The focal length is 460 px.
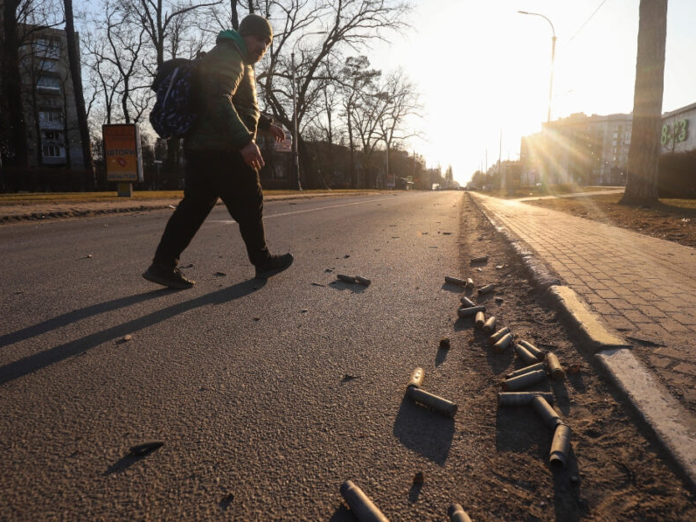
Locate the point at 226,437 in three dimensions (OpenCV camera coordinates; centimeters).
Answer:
(-46, 67, 178)

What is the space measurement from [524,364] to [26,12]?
4136 centimetres

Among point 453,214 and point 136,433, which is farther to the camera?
point 453,214

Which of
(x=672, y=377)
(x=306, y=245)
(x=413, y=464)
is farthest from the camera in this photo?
(x=306, y=245)

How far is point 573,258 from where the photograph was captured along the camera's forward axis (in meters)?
5.23

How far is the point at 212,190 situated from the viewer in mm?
4016

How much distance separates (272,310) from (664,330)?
2631 mm

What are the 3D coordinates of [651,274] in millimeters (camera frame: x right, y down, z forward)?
(2916, 126, 4293)

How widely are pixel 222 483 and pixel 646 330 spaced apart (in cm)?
254

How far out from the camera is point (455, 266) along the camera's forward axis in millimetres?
5573

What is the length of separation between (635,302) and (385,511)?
284 cm

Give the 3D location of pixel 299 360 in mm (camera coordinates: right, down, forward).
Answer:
(-262, 546, 2556)

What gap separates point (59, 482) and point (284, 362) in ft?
3.81

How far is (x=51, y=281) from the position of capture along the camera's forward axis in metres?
4.43

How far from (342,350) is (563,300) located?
5.87ft

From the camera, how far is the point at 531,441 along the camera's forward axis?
5.79 feet

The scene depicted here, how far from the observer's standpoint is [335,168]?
77.4 m

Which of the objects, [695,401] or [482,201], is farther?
[482,201]

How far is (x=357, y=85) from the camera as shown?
139 feet

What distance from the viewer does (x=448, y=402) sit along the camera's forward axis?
200cm

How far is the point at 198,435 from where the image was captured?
1805 mm

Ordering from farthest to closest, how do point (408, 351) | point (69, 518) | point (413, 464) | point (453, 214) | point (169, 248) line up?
point (453, 214) > point (169, 248) > point (408, 351) > point (413, 464) > point (69, 518)

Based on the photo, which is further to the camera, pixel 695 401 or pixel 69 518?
pixel 695 401
